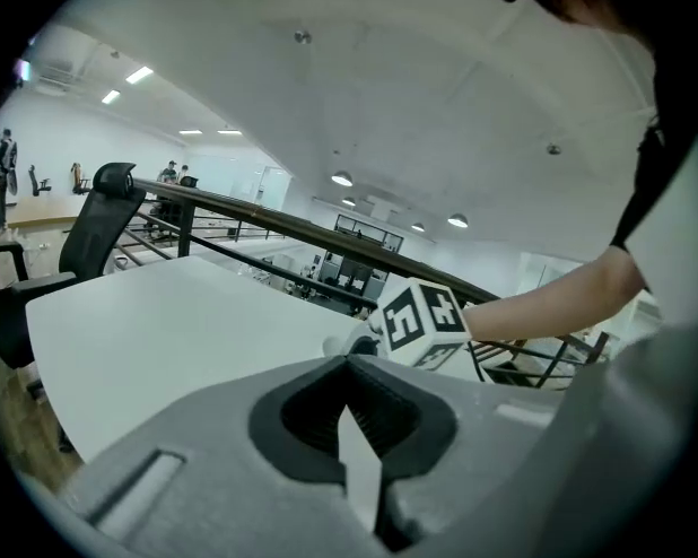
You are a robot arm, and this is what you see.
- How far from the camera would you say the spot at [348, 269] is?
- about 330.9 in
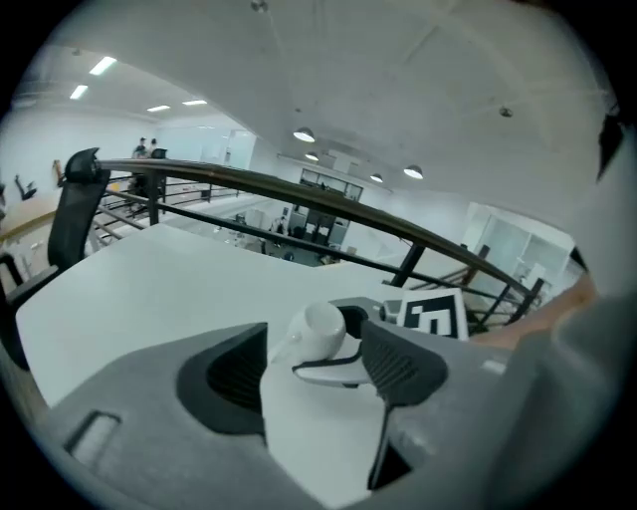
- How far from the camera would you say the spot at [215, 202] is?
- about 129.6 in
